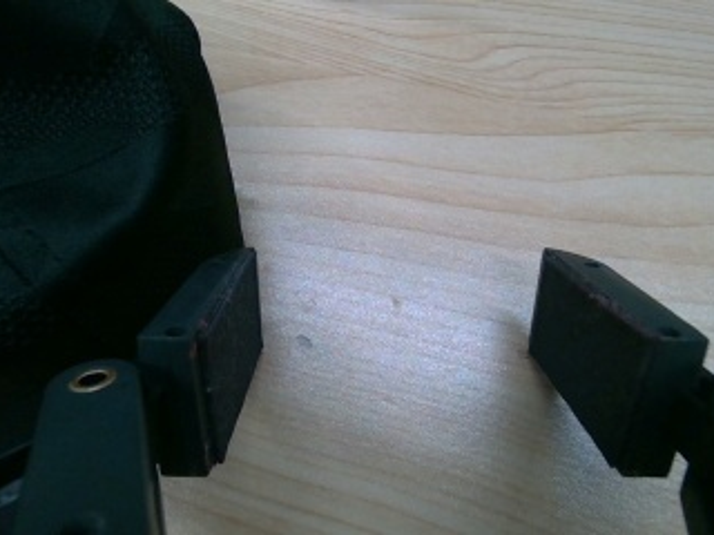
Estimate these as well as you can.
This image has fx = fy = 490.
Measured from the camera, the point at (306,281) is 11.3 centimetres away.
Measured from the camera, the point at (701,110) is 14.0 centimetres away.
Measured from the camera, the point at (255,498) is 9.1 centimetres away.
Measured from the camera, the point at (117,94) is 7.5 centimetres away.
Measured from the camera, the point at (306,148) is 13.3 centimetres away.
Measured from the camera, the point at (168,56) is 7.8 centimetres away.
